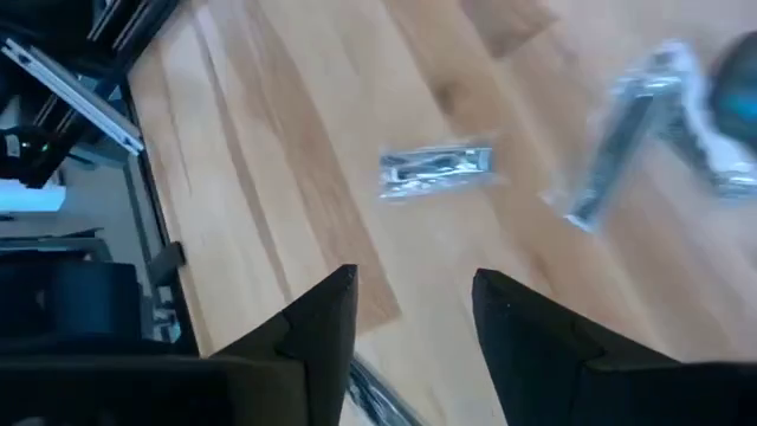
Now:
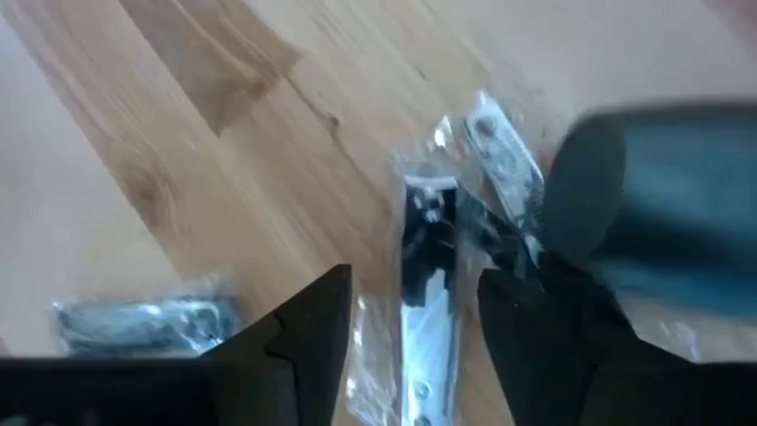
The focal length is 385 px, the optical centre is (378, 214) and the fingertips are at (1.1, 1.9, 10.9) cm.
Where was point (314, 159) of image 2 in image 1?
[555, 77]
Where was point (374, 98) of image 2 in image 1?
[601, 42]
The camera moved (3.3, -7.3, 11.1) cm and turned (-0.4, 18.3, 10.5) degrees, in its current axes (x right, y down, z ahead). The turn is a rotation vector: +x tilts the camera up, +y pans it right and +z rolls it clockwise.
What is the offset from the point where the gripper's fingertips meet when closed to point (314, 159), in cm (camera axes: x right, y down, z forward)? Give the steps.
In image 1: (555, 77)
Lens distortion: small
With the camera's turn undone = (555, 77) rotated by (0.4, -18.3, -10.5) degrees = (397, 68)
Disparity in y = 68 − 159 = -91 px
Pixels from centre = 68 − 214 = -146 px
Depth = (focal length × move down − pixels from centre × move ahead) / disparity = (385 × (-7.3) − (-146) × 11.1) / (-91) = (-2810.5 − (-1620.6)) / (-91) = -1189.9 / (-91) = 13.1 cm
Right of the camera = (x − centre x) × depth / focal length = (314 − 378) × 13.1 / 385 = -2.2 cm
Down from the camera = (y − centre y) × depth / focal length = (159 − 214) × 13.1 / 385 = -1.9 cm
Offset = (right, down, depth) − fingertips = (-2.2, -1.9, 13.1) − (1.1, 1.9, 10.9) = (-3.3, -3.8, 2.2) cm
Would the fingertips close on that exact spot? no
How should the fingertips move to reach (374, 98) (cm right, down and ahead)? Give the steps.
In image 1: (601, 42)
Lens distortion: too large to triangulate
Depth ≈ 11.9 cm
Right of the camera = (x − centre x) × depth / focal length = (374 − 378) × 11.9 / 385 = -0.1 cm
Down from the camera = (y − centre y) × depth / focal length = (98 − 214) × 11.9 / 385 = -3.6 cm
Offset = (right, down, depth) − fingertips = (-0.1, -3.6, 11.9) − (1.1, 1.9, 10.9) = (-1.2, -5.5, 1.0) cm
Would the fingertips close on that exact spot? no
